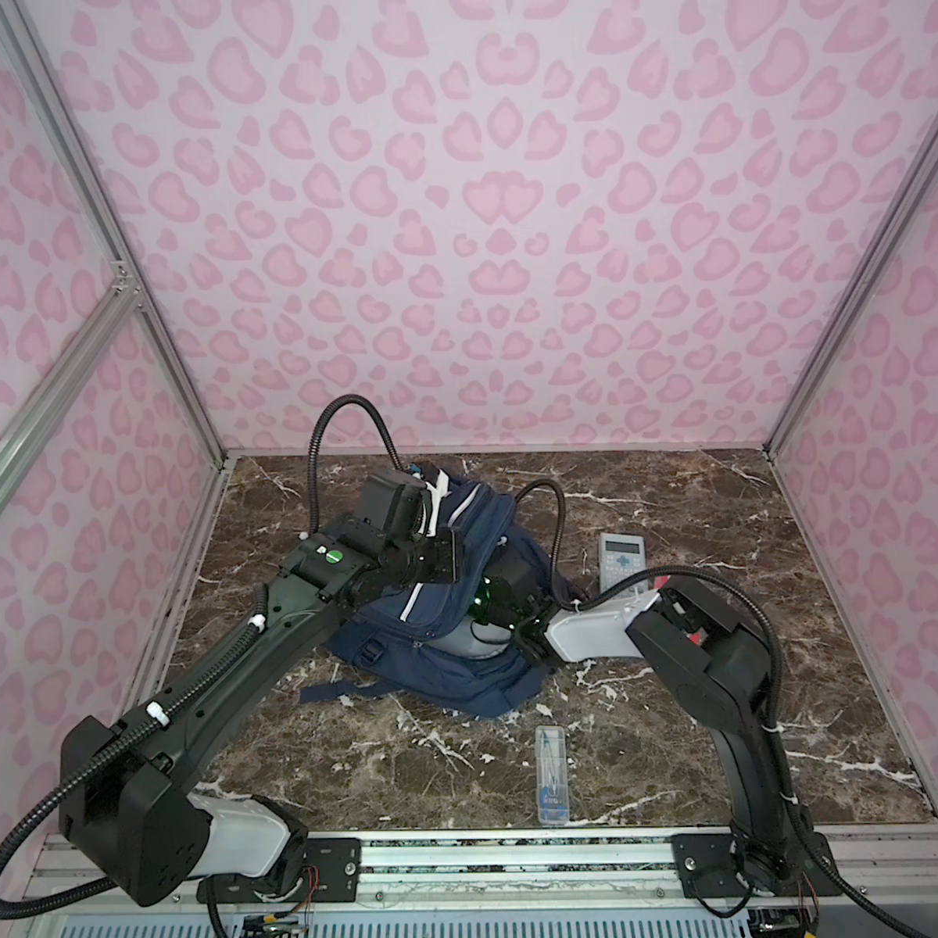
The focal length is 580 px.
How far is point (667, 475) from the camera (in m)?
1.185
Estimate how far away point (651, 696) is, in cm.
89.6
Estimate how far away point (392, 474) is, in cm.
60.4
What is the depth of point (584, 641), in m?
0.700
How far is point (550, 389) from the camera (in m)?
1.162
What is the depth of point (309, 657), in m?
0.942
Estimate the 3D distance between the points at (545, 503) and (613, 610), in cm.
52.4
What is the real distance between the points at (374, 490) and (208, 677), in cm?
22.3
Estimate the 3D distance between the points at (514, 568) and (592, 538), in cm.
37.7
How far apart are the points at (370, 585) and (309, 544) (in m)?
0.070
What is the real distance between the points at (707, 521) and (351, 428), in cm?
73.7
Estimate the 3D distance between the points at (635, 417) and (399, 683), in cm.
72.1
